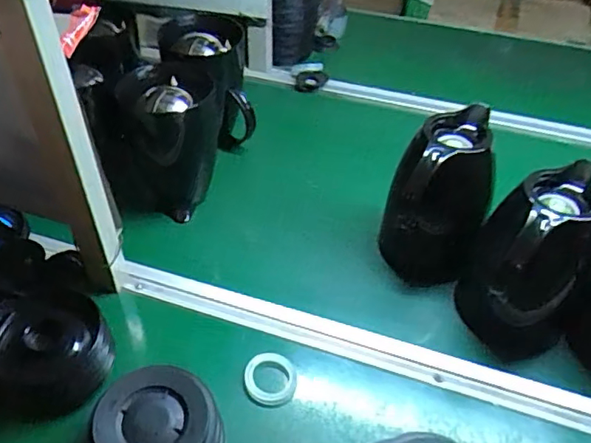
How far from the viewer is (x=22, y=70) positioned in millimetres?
501

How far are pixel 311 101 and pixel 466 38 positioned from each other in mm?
310

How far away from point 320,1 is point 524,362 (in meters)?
0.712

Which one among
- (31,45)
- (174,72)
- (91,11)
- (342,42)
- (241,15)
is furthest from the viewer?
(342,42)

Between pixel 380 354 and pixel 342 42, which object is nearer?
pixel 380 354

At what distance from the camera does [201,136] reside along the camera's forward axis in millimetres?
832

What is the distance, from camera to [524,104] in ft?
3.387

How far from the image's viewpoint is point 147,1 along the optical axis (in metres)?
1.014

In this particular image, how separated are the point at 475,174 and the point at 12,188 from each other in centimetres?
58.1

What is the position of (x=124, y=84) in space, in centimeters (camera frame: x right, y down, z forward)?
(-22.4, -17.9, 72.0)

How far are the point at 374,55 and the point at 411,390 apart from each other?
654 mm

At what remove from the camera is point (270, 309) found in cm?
68.3

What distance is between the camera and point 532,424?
0.588m

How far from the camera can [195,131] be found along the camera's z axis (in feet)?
2.695

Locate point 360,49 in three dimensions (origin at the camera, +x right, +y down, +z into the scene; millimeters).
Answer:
(120, -323, 1060)

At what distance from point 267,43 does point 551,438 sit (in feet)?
2.523

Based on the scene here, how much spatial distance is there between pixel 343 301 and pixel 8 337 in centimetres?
39.7

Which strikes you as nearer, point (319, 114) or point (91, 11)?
point (91, 11)

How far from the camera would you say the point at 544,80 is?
1015 millimetres

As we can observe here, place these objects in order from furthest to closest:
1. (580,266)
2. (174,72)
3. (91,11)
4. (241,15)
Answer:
(241,15), (174,72), (580,266), (91,11)

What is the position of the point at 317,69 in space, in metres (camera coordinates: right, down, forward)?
(0.038, -0.273, 1.007)

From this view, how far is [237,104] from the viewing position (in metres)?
0.832

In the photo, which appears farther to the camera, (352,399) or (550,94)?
(550,94)
